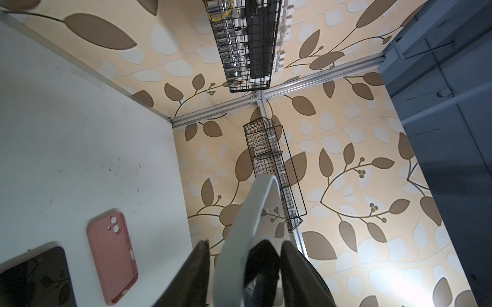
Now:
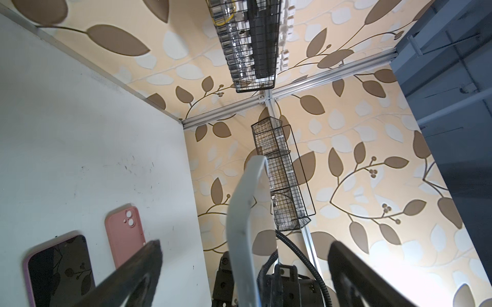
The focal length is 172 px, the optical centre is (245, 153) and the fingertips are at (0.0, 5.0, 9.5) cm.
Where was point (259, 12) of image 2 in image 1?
[257, 9]
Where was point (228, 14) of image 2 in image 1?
[225, 10]
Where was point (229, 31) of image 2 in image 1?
[225, 28]
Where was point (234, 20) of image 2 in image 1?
[231, 16]
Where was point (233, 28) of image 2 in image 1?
[230, 25]
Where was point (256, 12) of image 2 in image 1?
[255, 9]
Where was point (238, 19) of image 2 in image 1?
[235, 16]
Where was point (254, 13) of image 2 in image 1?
[252, 10]
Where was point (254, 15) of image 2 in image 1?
[252, 12]
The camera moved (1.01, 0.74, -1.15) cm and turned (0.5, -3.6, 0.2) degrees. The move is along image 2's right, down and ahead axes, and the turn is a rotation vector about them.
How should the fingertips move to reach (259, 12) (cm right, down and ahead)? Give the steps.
Same point in image 1: (257, 9)
Lens distortion: small
Corrected for the turn = (257, 9) rotated by (-0.5, 3.6, -0.2) degrees = (267, 11)
Disparity in x = 267 - 259 = 8 px, too small to triangulate
Depth ≈ 23.4 cm
Right of the camera ≈ 1.9 cm
Down from the camera ≈ -18.0 cm
From the fingertips = (right, down, depth) - fingertips = (1.9, -18.0, 23.4) - (0.0, 5.0, 9.5) = (1.9, -23.0, 13.9) cm
Between the fingers? no
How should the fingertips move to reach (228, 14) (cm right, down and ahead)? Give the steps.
Same point in image 1: (225, 10)
Lens distortion: small
Corrected for the turn = (225, 10) rotated by (-0.5, 3.6, -0.2) degrees = (236, 13)
Disparity in x = 236 - 228 = 8 px, too small to triangulate
Depth ≈ 22.3 cm
Right of the camera ≈ -2.2 cm
Down from the camera ≈ -16.9 cm
From the fingertips = (right, down, depth) - fingertips = (-2.2, -16.9, 22.3) - (0.0, 5.0, 9.5) = (-2.2, -21.9, 12.8) cm
Between the fingers? no
